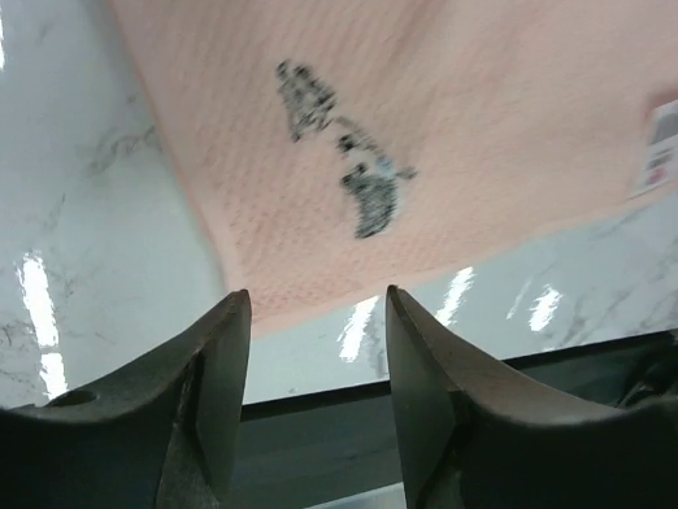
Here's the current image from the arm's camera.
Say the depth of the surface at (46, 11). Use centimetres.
Around 12.8 centimetres.

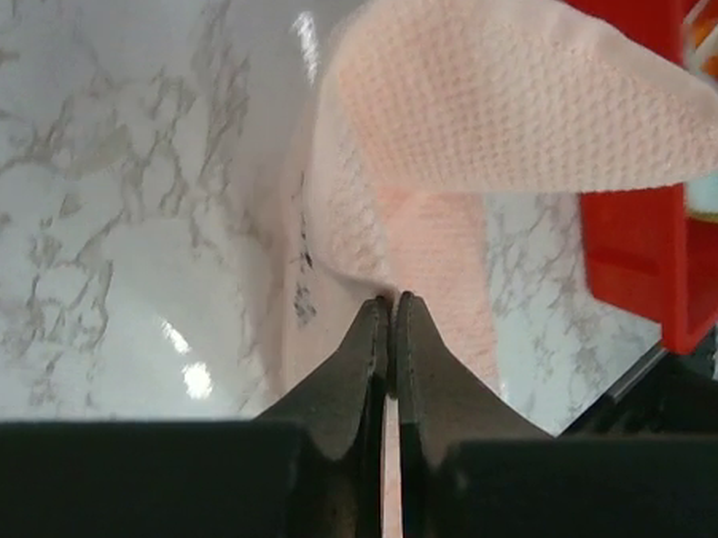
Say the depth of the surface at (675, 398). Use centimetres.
Around 53.6 centimetres.

